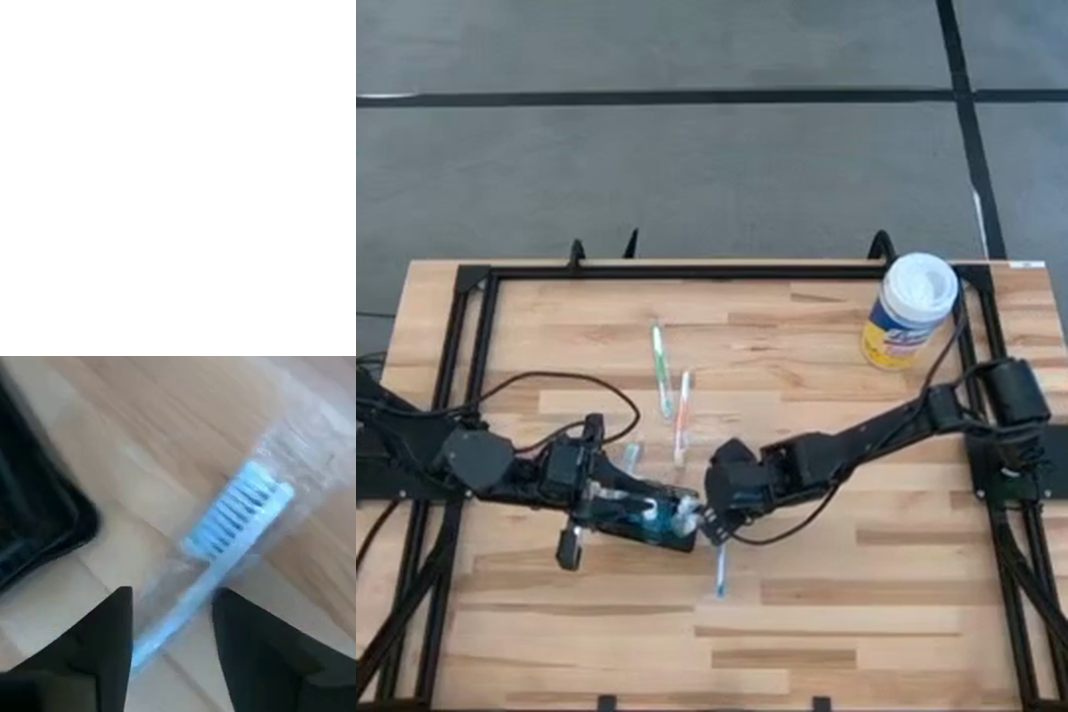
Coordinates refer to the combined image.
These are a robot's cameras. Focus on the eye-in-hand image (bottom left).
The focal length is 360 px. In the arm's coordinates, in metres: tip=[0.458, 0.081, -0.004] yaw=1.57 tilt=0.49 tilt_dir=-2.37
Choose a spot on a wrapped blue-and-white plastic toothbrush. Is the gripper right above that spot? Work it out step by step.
Wrapped blue-and-white plastic toothbrush: pixel (227, 539)
Spot straight below the gripper: (178, 598)
Offset right in the image ≈ 0.016 m
Offset up in the image ≈ 0.018 m
Image right, in the arm's axes = (cos(yaw), sin(yaw)) = (cos(1.57), sin(1.57)) = (0.001, 1.000)
Image up, in the arm's axes = (-sin(yaw), cos(yaw)) = (-1.000, 0.001)
Move = offset right × image right + offset up × image up = 0.016 × (0.001, 1.000) + 0.018 × (-1.000, 0.001) = (-0.018, 0.016) m
New position = tip + move = (0.458, 0.081) + (-0.018, 0.016) = (0.440, 0.097) m
Distance to move = √((-0.018)² + 0.016²) = 0.024 m
Lined up (within 0.02 m)? 0.024 ≥ 0.02, so no
